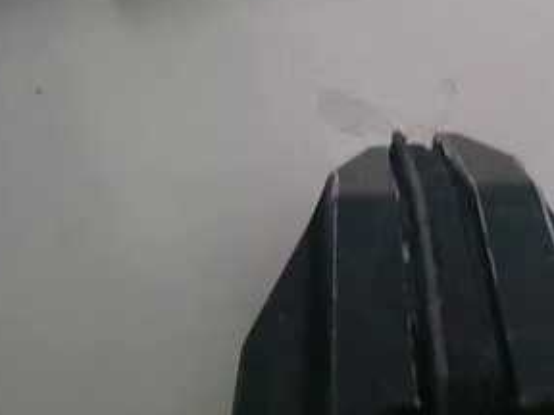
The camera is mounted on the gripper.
How far is point (478,171) from me, looking through this camera? Tell me briefly. Its depth is about 7.2 cm.
Is the distance from the camera to point (33,146) smaller than the distance from the camera to point (308,252)? No.
For this image, determine the depth of point (491,323). Tell me briefly. Roughly 6.2 cm from the viewpoint.
Tell me the distance from the camera to point (422,104). Tell me briefly. About 11.9 cm.
How far into the scene is point (291,279), counting from the camera? Tell me briefly. I'd estimate 6.8 cm.
What's the depth to point (276,342)? Tell me briefly. Roughly 6.4 cm.
